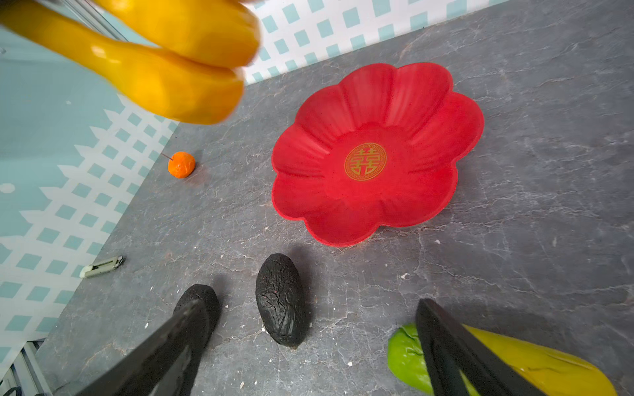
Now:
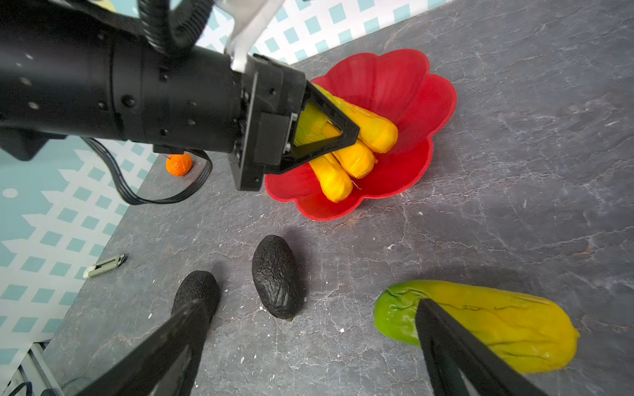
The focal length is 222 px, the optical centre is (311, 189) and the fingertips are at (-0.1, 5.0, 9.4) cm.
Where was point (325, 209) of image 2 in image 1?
[336, 231]
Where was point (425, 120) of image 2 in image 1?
[448, 142]
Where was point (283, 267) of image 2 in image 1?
[289, 291]
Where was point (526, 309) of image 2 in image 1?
[565, 373]
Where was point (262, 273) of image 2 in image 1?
[266, 297]
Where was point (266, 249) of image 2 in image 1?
[271, 270]
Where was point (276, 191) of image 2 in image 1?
[283, 206]
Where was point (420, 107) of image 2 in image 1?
[442, 127]
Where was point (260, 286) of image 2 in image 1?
[264, 311]
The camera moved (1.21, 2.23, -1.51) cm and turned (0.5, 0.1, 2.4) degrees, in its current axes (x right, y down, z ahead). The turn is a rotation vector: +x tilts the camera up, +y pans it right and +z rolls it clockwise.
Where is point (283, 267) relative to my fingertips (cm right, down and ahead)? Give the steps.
In image 1: (289, 291)
Lens distortion: small
With the camera's turn undone = (289, 291) rotated by (-0.5, -0.1, -2.4) degrees = (293, 294)
Disparity in y = 294 - 267 = 27 px
Pixels from centre = 294 - 189 = 105 px
Depth = (focal length × move down - pixels from centre × move ahead) / disparity = (222 × 2.23 - 105 × (-1.51)) / 27 = (495.06 - (-158.55)) / 27 = 653.61 / 27 = 24.2 cm
Right of the camera ≈ -3.1 cm
Down from the camera ≈ 8.0 cm
From the fingertips = (right, down, depth) - fingertips = (-3.1, 8.0, 24.2) - (-0.1, 5.0, 9.4) = (-3.0, 3.0, 14.8) cm
Between the fingers? no
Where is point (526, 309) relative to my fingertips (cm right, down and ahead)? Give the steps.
In image 1: (565, 373)
Lens distortion: small
With the camera's turn undone = (565, 373) rotated by (-0.5, -0.1, -2.4) degrees = (573, 365)
Disparity in y = 365 - 309 = 56 px
Pixels from centre = 365 - 189 = 176 px
Depth = (focal length × move down - pixels from centre × move ahead) / disparity = (222 × 2.23 - 176 × (-1.51)) / 56 = (495.06 - (-265.76)) / 56 = 760.82 / 56 = 13.6 cm
Right of the camera ≈ 13.2 cm
Down from the camera ≈ 6.9 cm
From the fingertips = (right, down, depth) - fingertips = (13.2, 6.9, 13.6) - (-0.1, 5.0, 9.4) = (13.3, 1.9, 4.2) cm
Between the fingers? no
